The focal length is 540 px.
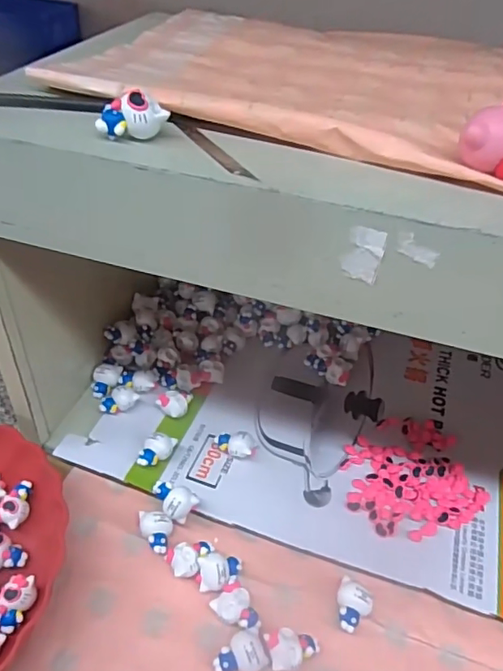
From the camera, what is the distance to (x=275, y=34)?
43.1 centimetres

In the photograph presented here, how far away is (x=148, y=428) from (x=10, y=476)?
0.119 metres

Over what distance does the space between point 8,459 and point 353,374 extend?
0.326 metres

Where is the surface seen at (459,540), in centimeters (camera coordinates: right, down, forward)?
(15.9, 15.7, 41.0)

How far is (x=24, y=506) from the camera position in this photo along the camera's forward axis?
401mm

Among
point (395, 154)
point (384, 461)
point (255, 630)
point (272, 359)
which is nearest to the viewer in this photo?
point (395, 154)

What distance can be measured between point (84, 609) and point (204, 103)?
338mm

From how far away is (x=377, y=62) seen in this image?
0.401 meters

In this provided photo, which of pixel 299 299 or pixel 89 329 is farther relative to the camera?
pixel 89 329

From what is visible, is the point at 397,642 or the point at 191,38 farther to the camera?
the point at 191,38

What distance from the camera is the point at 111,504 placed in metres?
0.426

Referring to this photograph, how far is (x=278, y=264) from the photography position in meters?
0.267

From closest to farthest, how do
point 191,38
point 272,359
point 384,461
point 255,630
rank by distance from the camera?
point 255,630
point 191,38
point 384,461
point 272,359

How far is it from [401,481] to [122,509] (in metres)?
0.230

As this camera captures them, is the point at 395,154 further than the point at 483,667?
No

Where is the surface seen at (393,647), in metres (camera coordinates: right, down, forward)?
(0.097, 0.212, 0.359)

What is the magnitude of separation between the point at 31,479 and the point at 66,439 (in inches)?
1.88

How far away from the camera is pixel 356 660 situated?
34.9 centimetres

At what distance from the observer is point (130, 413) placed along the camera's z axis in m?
0.477

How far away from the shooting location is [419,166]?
0.263m

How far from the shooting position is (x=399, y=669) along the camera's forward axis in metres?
0.350

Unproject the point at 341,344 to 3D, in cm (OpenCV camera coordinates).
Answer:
(9.2, 1.0, 55.3)
